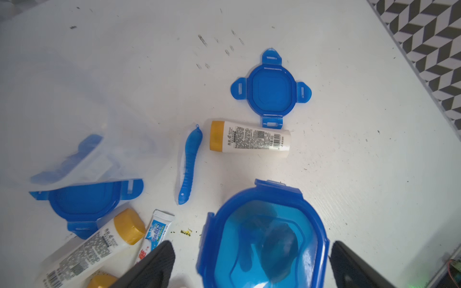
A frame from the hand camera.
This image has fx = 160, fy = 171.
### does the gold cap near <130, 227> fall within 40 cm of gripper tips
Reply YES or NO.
YES

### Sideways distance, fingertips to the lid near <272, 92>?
Right by 4.6 cm

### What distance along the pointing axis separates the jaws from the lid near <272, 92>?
21.0 cm

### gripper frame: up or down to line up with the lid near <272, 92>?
Up

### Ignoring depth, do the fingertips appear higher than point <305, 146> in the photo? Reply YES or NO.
NO

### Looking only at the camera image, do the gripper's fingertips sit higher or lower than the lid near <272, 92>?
Lower

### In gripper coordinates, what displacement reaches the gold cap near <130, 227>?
Left by 14.4 cm / down by 8.0 cm / forward by 7.9 cm

